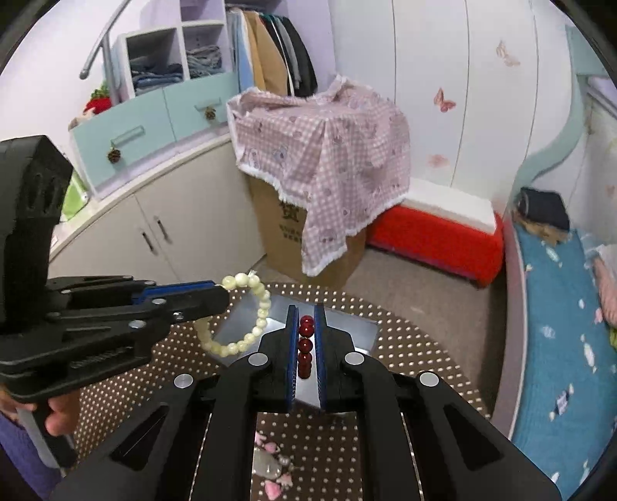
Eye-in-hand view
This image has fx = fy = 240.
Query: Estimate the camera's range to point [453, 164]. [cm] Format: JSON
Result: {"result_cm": 109.1}
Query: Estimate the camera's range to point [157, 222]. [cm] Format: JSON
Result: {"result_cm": 74.1}
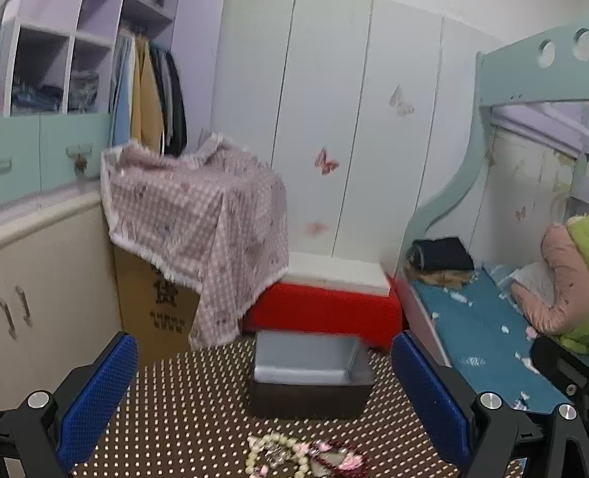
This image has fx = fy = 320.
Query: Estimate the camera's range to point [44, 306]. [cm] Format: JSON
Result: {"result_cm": 68.9}
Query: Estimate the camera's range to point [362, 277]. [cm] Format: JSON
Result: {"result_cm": 154.0}
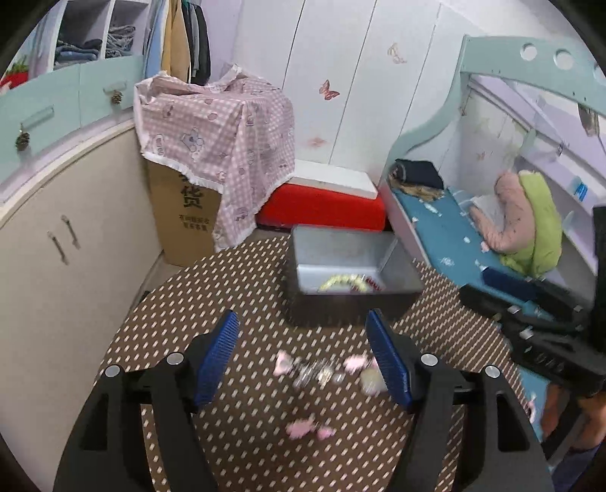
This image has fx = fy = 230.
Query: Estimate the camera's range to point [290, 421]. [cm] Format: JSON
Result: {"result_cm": 17.3}
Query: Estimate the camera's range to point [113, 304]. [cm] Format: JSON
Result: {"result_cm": 70.1}
